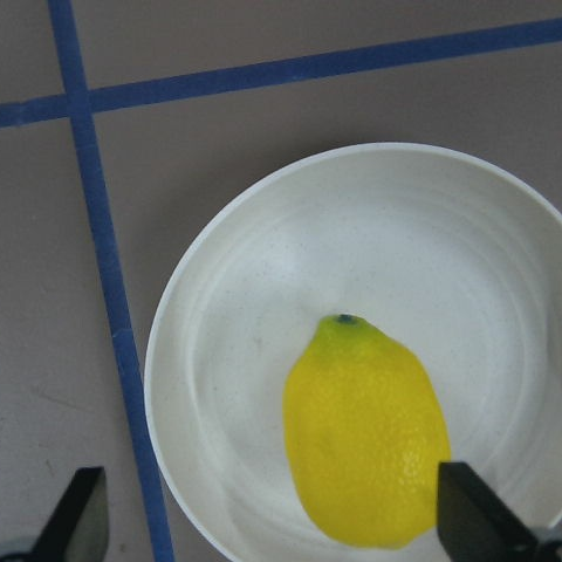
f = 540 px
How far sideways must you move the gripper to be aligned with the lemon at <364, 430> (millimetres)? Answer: right by 35 millimetres
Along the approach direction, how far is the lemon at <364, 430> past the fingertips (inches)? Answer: roughly 1.1 inches
